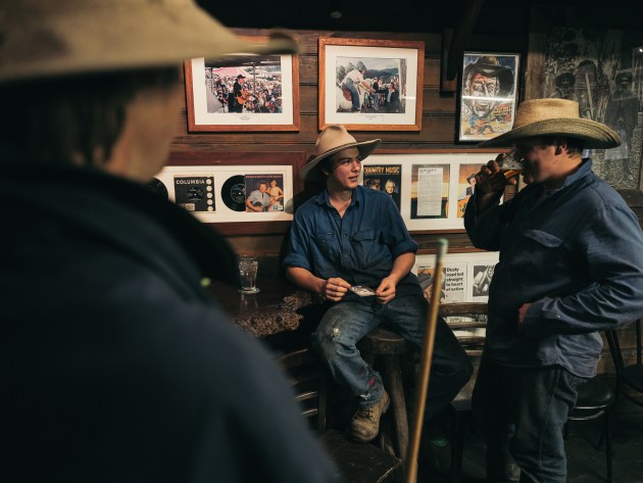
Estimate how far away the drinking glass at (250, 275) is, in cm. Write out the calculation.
Opposite edges: (248, 257), (249, 294)
True size: about 22.7 cm
Size in the image = sqrt((249 - 248)^2 + (294 - 257)^2) = 37 px
Focal length: about 450 px
Depth = focal length * true size / size in the image = 450 * 22.7 / 37 = 276.1 cm
